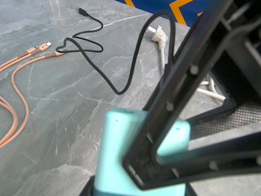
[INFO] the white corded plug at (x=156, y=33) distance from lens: 34.1 centimeters
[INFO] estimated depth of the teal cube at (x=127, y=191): 7.5 centimeters
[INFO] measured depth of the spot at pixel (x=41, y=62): 30.3 centimeters
